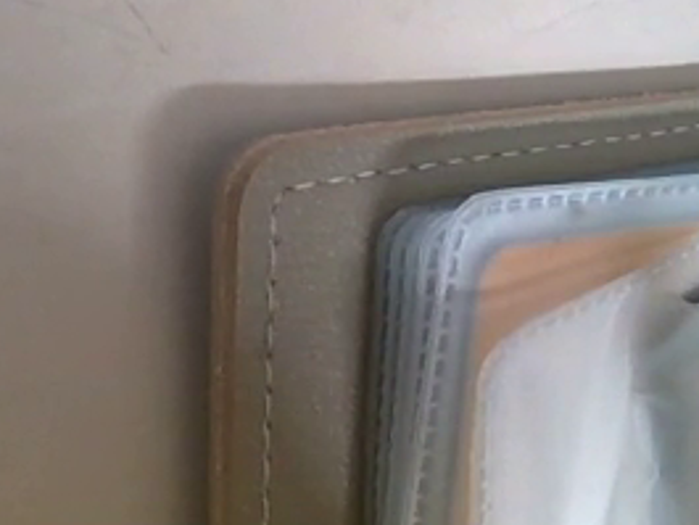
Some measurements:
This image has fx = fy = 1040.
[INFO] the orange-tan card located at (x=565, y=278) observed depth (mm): 86
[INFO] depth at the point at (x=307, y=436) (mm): 81
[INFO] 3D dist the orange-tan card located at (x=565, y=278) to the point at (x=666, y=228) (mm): 11
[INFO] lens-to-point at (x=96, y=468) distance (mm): 77
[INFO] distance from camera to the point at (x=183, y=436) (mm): 80
